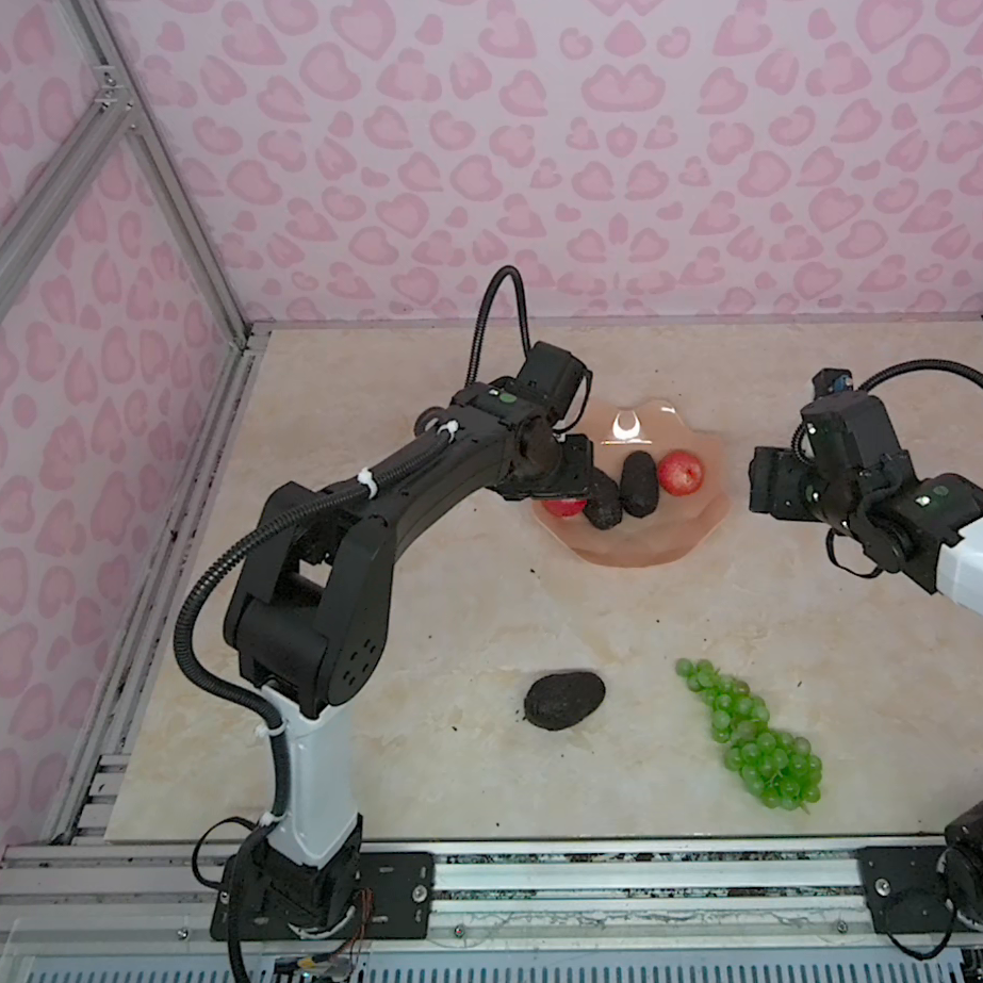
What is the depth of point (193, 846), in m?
0.736
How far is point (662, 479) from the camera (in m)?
0.994
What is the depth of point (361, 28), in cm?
92.3
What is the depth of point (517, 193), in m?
1.098
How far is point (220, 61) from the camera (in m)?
0.953
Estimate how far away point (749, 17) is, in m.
0.919
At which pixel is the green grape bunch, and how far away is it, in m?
(782, 768), 0.786 m
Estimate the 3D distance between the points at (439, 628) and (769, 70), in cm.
77.3
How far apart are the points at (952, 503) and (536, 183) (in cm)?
69.9
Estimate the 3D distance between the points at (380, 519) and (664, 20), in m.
0.685
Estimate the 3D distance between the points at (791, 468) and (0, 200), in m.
0.818
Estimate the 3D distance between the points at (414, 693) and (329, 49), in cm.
74.7
